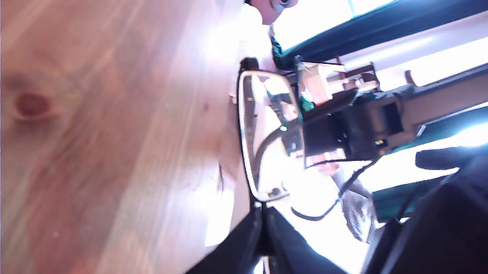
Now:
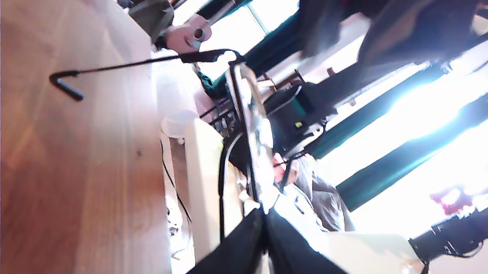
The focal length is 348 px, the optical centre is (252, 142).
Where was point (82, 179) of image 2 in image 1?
[147, 120]
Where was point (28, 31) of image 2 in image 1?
out of view
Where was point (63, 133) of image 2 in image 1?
[141, 65]
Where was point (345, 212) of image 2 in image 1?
[373, 221]
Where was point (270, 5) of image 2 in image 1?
out of view
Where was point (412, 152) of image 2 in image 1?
hidden
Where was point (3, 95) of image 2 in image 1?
[94, 7]
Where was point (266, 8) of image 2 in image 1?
out of view
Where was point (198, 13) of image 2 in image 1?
out of view
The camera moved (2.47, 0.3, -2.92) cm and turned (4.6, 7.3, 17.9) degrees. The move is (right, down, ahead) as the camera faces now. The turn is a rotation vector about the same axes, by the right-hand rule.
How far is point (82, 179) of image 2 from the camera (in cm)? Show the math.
Same point in image 1: (147, 120)
Lens distortion: small
Corrected for the turn = (147, 120) rotated by (-4.6, -7.3, -17.9) degrees = (99, 189)
Parallax in x = 99 - 82 = 17 px
Pixels from centre = 99 - 252 = -153 px
Depth = (focal length · move right - pixels from centre · move ahead) / parallax = (348 · 2.47 - (-153) · (-2.92)) / 17 = (859.56 - 446.76) / 17 = 412.8 / 17 = 24.3 cm
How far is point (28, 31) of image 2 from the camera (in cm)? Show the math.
Same point in image 1: out of view, so can't triangulate
Estimated depth ≈ 29.5 cm
